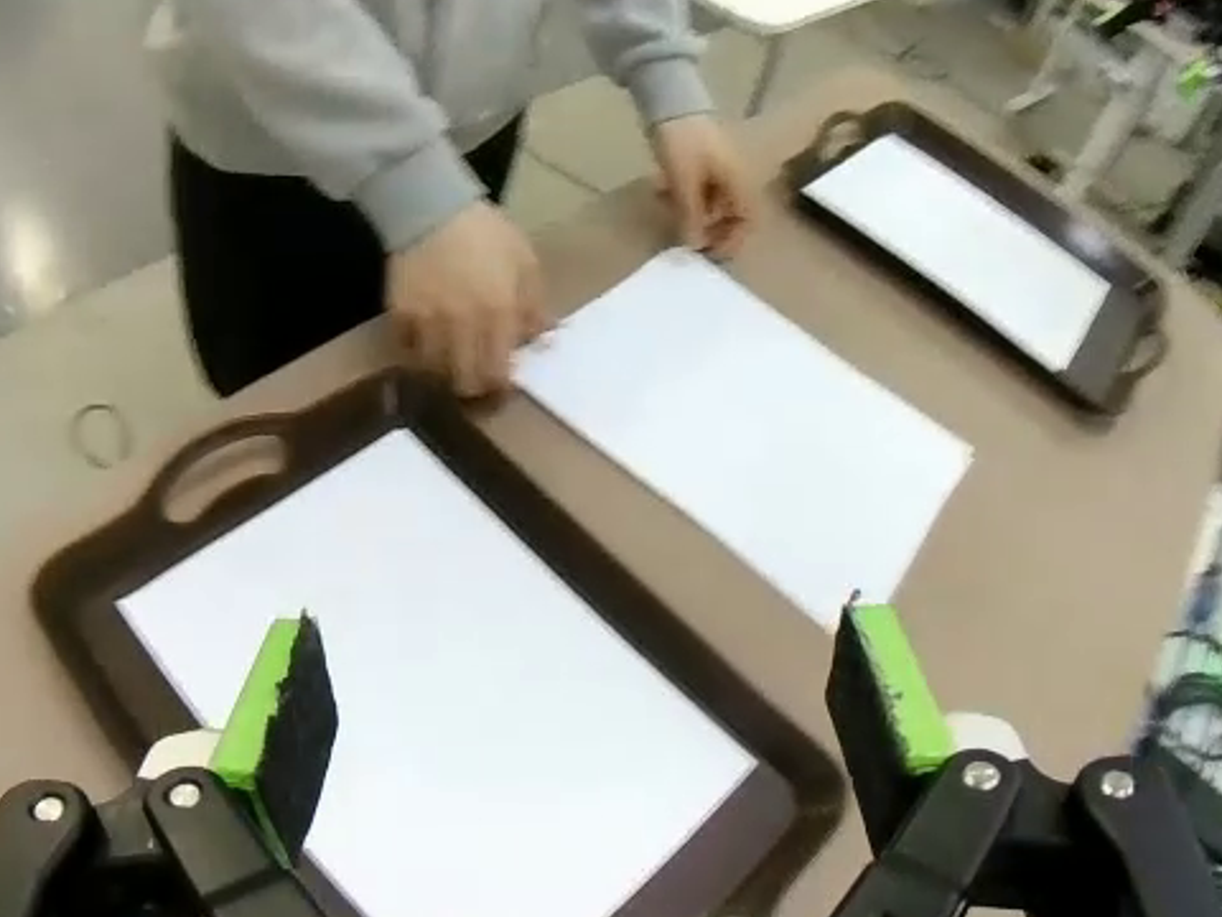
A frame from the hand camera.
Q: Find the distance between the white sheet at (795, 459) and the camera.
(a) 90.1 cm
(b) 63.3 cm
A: b
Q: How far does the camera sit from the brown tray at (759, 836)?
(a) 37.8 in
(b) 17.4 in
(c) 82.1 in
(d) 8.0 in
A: b
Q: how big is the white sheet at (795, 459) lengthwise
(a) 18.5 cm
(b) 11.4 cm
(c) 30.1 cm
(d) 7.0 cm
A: c
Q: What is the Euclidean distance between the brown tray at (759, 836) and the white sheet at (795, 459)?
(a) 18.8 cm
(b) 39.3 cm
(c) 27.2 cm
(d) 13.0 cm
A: c
